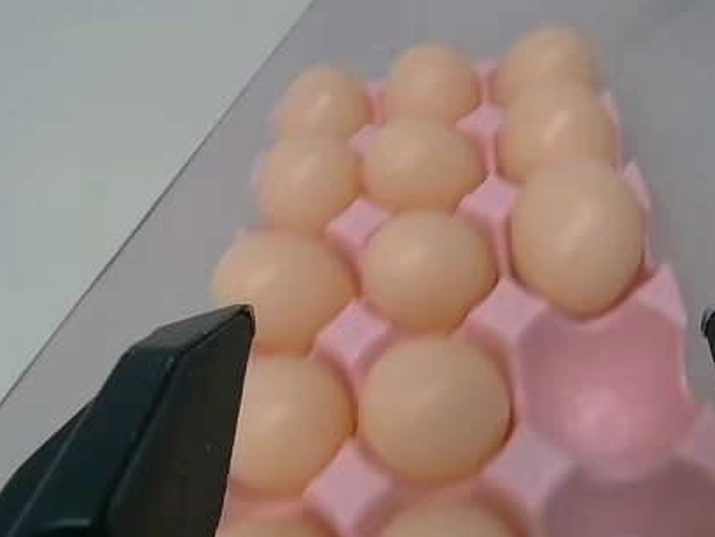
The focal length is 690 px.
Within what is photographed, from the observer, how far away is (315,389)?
0.176m

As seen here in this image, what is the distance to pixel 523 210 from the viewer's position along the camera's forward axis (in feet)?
0.638

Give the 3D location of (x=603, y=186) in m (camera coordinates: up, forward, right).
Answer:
(0.023, 0.188, 0.069)

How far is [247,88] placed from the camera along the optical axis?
0.359m

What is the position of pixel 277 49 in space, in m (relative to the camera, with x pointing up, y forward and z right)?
(0.116, 0.376, -0.042)

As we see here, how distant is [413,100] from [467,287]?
10.1 cm

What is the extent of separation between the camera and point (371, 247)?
197mm

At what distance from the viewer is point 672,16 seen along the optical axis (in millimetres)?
307

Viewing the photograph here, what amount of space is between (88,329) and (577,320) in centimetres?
18.7

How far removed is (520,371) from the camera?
17.6 cm

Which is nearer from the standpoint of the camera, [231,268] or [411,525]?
[411,525]

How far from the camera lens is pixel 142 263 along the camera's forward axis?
0.960 feet

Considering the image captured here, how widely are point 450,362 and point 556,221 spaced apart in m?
0.053

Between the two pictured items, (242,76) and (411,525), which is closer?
(411,525)

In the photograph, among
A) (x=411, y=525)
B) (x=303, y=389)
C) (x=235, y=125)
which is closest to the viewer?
(x=411, y=525)

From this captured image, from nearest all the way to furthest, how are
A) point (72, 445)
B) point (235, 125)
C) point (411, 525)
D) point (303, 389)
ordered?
1. point (72, 445)
2. point (411, 525)
3. point (303, 389)
4. point (235, 125)

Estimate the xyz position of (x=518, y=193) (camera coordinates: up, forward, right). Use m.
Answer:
(0.022, 0.204, 0.048)

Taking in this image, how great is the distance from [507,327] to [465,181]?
0.203ft

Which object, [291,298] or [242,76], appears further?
[242,76]

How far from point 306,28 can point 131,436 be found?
0.349 meters

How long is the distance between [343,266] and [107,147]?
0.198 metres

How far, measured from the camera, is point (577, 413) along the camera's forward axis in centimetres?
17.8

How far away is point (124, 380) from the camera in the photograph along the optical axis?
7.4cm
